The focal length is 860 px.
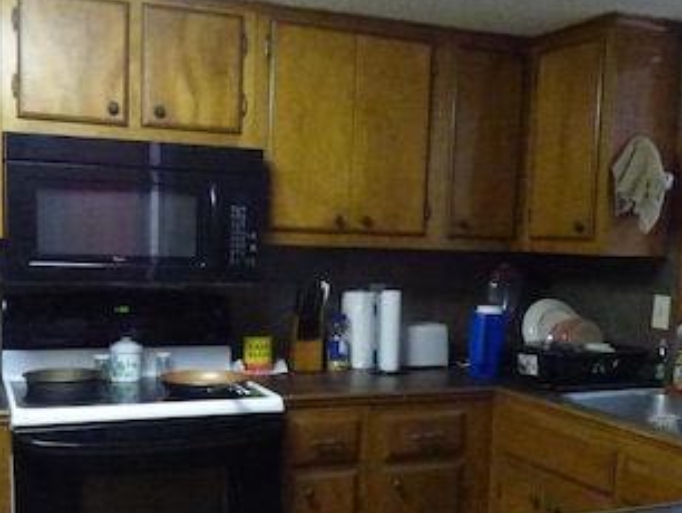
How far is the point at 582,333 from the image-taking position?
3270mm

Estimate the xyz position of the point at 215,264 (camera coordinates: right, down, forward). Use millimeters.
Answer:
(-409, 30, 2786)

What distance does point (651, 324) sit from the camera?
10.4ft

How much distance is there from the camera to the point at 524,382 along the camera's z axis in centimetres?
302

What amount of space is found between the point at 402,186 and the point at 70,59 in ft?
3.94

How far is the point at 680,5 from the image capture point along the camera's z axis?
2.83m

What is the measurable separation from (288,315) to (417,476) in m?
0.83

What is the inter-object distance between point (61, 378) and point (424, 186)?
145 centimetres

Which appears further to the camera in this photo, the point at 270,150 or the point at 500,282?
the point at 500,282

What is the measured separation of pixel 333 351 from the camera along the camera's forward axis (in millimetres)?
3216

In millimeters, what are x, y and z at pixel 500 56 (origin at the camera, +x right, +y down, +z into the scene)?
(596, -737, 3298)

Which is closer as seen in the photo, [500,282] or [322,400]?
[322,400]

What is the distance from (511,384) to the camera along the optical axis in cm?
299

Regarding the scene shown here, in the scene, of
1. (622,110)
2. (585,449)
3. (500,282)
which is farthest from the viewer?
(500,282)

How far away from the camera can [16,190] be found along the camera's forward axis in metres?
2.54

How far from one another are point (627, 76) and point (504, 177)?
571 mm

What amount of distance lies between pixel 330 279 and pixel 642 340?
3.97 ft

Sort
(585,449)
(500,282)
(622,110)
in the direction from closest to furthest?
(585,449), (622,110), (500,282)

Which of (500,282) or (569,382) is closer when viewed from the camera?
(569,382)

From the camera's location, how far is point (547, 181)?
3.22 meters

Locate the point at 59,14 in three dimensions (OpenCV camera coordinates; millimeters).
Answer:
(-849, -720, 2651)

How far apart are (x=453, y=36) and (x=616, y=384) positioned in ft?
4.52

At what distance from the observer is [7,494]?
2.29m
